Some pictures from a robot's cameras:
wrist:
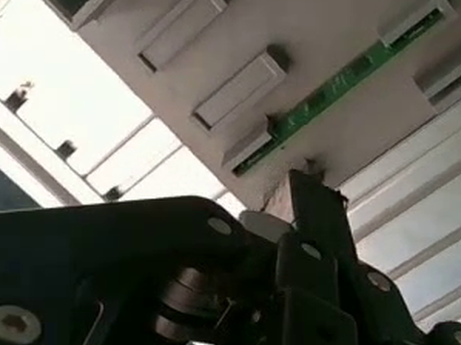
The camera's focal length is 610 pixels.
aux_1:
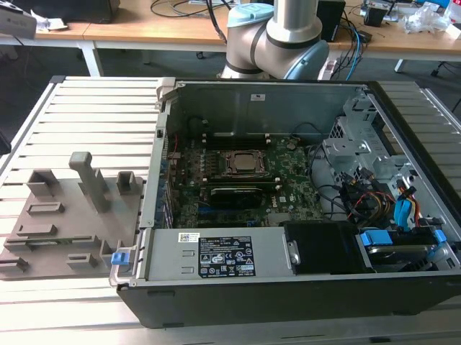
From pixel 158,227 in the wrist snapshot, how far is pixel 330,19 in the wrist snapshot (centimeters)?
24.7 cm
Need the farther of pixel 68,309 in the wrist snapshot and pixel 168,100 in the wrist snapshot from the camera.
Pixel 168,100 in the wrist snapshot
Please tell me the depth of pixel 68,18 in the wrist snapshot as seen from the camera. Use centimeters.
30.3 cm
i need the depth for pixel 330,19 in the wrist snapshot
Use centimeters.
32.9 cm
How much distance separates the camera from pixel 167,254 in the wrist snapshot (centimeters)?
10.4 cm
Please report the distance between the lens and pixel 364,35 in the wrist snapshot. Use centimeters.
33.1 cm
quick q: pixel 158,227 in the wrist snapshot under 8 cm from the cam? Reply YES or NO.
NO
